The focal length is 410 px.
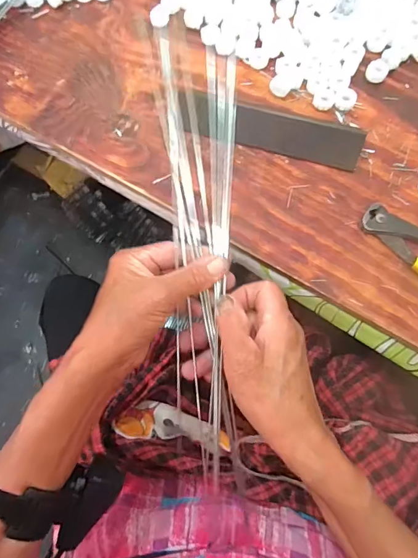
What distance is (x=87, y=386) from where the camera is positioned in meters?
0.30

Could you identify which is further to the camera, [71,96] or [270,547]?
[71,96]

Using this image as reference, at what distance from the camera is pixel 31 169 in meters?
1.26

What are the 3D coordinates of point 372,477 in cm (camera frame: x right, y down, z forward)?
(14.9, 18.0, 39.1)

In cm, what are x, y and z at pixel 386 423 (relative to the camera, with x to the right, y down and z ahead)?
(19.7, 15.9, 47.1)

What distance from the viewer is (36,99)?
0.45 meters

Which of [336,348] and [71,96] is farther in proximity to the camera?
[336,348]

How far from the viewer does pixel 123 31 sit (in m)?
0.47

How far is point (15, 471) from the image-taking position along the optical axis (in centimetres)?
29.6

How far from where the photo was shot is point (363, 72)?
445 millimetres

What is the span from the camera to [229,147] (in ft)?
1.14

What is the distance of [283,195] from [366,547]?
0.29 meters

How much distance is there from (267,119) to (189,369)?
0.26 metres

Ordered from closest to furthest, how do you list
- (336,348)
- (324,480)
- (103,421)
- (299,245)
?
1. (324,480)
2. (299,245)
3. (103,421)
4. (336,348)

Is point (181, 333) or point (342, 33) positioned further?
point (342, 33)

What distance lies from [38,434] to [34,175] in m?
1.13

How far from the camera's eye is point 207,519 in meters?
0.42

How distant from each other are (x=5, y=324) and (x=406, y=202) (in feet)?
3.53

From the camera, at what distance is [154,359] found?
472 millimetres

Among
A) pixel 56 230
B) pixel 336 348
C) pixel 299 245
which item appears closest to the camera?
pixel 299 245

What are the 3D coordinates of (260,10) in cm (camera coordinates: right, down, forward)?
(6.1, -31.6, 46.6)

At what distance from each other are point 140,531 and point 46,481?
0.17 m

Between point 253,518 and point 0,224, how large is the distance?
1.12m
